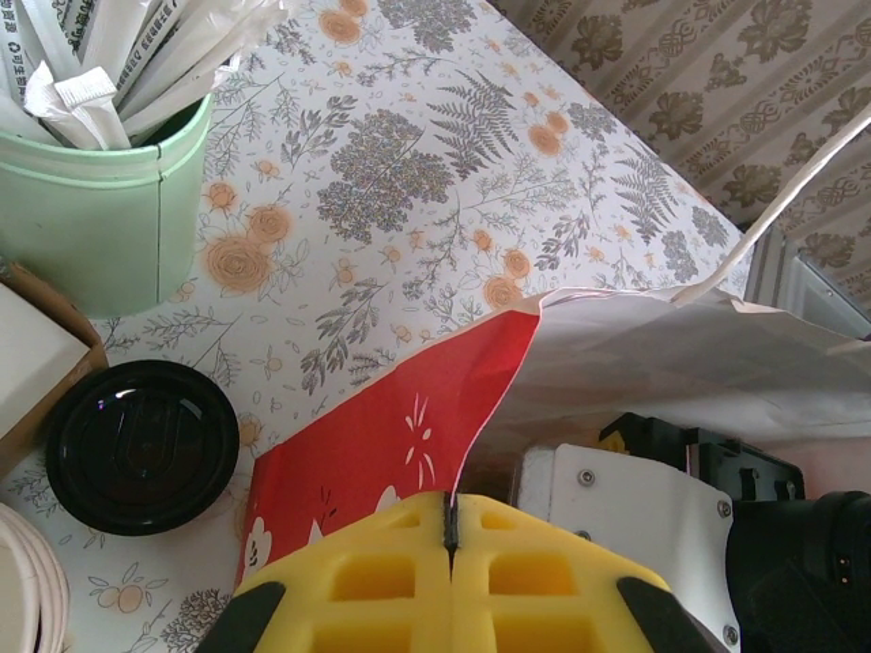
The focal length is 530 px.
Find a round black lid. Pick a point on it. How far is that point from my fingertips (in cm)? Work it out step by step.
Where the fingertips would meet: at (450, 521), depth ≈ 9.4 cm
Round black lid: at (143, 434), depth ≈ 29.0 cm
Ahead = object depth − fingertip depth = 29.0 − 9.4 = 19.6 cm
Right of the fingertips ≈ -16.5 cm
Down from the fingertips ≈ 2.5 cm
Straight-line distance = √(ahead² + right² + down²) = √(19.6² + (-16.5)² + 2.5²) = 25.7 cm
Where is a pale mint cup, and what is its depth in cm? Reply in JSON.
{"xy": [101, 223], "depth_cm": 24.0}
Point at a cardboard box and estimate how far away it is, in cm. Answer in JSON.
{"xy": [34, 291], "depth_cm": 27.0}
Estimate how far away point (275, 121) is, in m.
0.434
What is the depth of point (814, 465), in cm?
22.5
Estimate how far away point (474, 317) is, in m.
0.446
